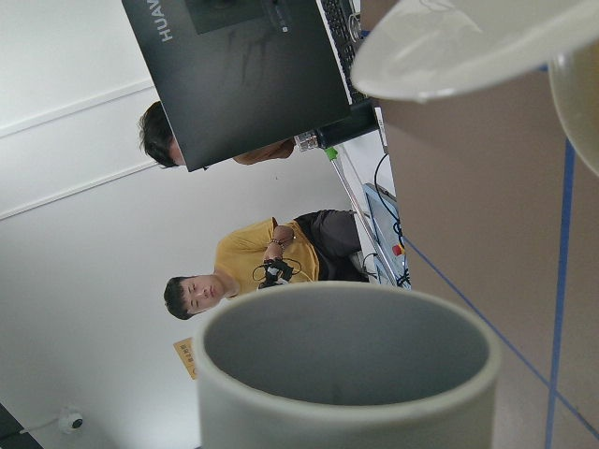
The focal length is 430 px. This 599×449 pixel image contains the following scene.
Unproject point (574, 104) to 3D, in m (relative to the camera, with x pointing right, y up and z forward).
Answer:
(0.117, 0.051, 0.185)

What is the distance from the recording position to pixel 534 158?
1.390ft

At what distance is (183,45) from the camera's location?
0.726 meters

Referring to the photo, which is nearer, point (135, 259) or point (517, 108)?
point (517, 108)

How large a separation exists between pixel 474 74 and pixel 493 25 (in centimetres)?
1.9

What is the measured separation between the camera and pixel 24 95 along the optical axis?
227.0 cm

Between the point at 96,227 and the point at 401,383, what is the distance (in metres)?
2.815

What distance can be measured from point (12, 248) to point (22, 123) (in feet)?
2.482

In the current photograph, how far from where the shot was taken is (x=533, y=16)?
8.3 cm

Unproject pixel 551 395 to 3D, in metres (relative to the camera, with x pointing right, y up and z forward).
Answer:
(0.322, -0.221, 0.553)

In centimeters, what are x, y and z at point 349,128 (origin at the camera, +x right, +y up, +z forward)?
(10.3, 19.9, 91.2)

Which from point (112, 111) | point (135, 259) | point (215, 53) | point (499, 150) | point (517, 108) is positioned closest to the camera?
point (517, 108)

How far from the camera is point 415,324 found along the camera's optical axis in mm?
143

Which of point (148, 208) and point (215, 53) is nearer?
point (215, 53)

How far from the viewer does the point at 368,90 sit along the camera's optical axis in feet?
0.387

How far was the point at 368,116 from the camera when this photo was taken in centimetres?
91.1

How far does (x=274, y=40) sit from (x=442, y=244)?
453 millimetres

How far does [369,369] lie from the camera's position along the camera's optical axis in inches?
5.94

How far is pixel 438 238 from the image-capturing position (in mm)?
717

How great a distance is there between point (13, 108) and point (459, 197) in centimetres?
248.4

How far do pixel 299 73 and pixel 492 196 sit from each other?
41.5cm

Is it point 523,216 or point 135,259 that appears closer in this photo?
point 523,216

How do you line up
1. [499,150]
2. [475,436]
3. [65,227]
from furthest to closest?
[65,227] → [499,150] → [475,436]
